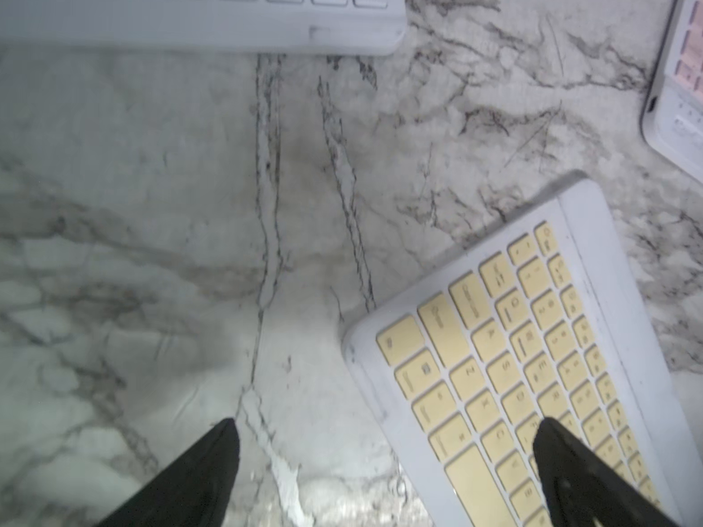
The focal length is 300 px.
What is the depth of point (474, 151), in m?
0.140
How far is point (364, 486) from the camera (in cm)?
12.9
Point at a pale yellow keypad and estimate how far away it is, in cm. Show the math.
Pixel: (496, 273)
Opposite edges: (487, 260), (507, 290)
Apparent size = sqrt((507 - 487)^2 + (290 - 260)^2) = 36 px
Real size ≈ 1.7 cm
Distance from the camera = focal length * real size / apparent size = 300 * 1.7 / 36 = 14.2 cm
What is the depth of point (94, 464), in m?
0.104
